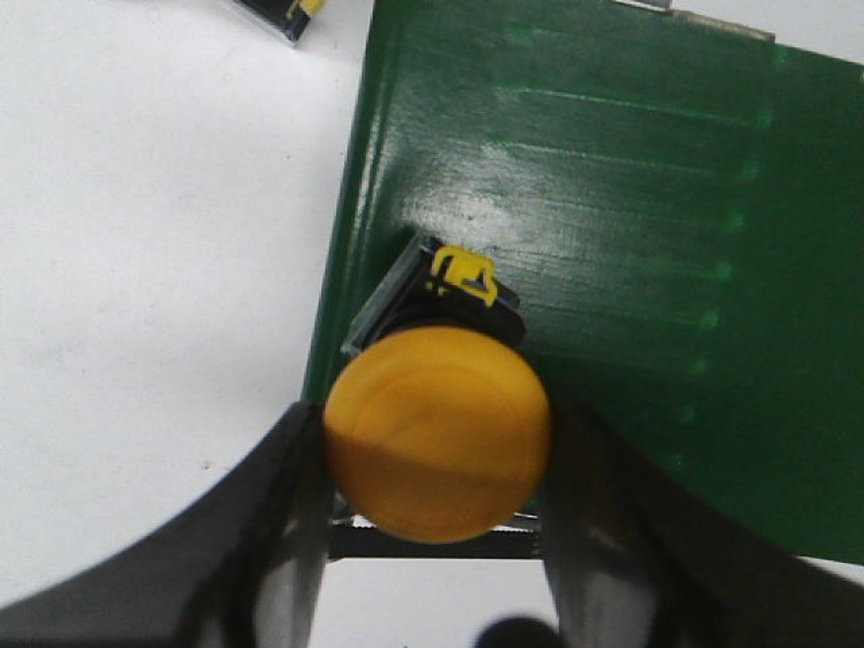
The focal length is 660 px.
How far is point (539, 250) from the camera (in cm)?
19.1
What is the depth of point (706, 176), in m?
0.191
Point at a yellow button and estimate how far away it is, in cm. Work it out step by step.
Position in the image: (436, 417)
Opposite edges: (327, 434), (547, 434)
Size in pixels = 547 - 327 = 220 px
Real size ≈ 3.9 cm
Depth = focal length * real size / size in pixels = 660 * 3.9 / 220 = 11.7 cm
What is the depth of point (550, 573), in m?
0.119
